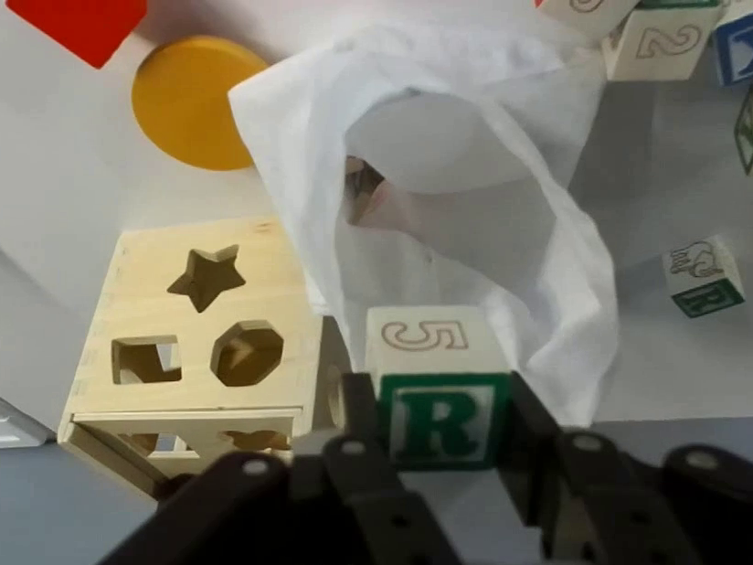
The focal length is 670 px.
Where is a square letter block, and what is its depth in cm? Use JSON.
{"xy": [436, 362], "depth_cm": 15.3}
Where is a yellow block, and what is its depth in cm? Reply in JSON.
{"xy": [187, 76], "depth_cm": 28.8}
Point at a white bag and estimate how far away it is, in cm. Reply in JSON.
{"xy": [391, 97], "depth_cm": 17.8}
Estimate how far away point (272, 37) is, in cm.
29.2
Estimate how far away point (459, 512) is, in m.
0.593
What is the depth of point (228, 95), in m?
0.276
